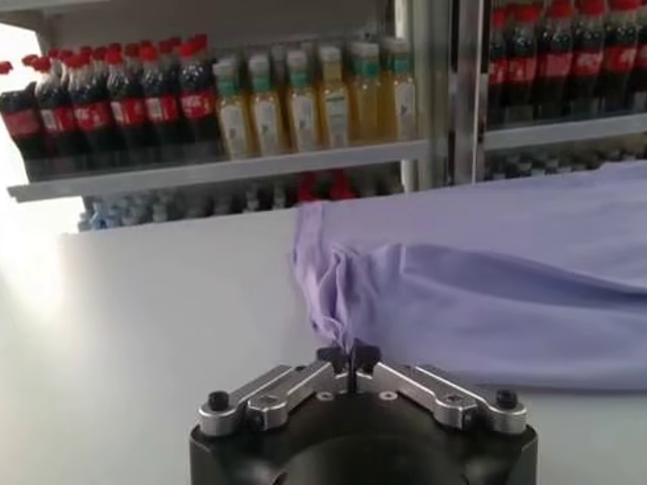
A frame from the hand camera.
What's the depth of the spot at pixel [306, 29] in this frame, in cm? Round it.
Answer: Depth: 87cm.
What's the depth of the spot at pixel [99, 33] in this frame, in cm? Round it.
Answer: Depth: 82cm.
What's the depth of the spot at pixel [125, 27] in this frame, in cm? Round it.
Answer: Depth: 83cm.
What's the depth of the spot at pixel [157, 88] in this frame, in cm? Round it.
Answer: Depth: 68cm.
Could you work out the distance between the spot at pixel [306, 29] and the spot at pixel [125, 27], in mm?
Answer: Straight line: 347mm.
